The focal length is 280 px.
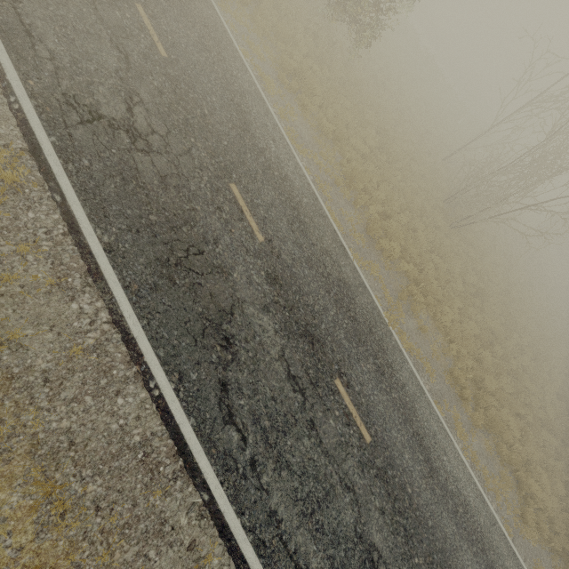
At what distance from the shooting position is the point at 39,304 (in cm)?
454

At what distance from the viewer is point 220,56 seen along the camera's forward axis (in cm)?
955

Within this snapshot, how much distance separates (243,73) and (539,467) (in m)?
20.3

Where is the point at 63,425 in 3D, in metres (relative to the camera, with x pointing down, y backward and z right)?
(2.08, -4.20, -3.26)

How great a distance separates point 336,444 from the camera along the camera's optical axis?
6.62 meters

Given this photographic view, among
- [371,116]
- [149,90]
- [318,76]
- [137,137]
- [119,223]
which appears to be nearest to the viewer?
[119,223]

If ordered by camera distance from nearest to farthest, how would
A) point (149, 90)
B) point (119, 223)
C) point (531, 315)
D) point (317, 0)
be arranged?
1. point (119, 223)
2. point (149, 90)
3. point (317, 0)
4. point (531, 315)

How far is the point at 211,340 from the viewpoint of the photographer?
5.79 m

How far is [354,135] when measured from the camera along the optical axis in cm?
1411

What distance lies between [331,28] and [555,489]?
26.9m

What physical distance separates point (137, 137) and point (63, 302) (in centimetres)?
404

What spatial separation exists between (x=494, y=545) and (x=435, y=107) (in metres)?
35.0

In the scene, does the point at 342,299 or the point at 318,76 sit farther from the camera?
the point at 318,76

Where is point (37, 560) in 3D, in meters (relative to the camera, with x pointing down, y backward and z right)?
(3.50, -3.61, -3.13)

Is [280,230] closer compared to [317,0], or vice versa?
[280,230]

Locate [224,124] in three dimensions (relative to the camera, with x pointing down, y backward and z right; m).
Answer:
(-4.72, -8.37, -1.76)

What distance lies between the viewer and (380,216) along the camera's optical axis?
13320 millimetres

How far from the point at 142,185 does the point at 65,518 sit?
227 inches

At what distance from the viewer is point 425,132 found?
23.3 m

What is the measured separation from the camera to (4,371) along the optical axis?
4035 mm

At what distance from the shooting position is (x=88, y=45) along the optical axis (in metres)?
6.56

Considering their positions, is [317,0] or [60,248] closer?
[60,248]
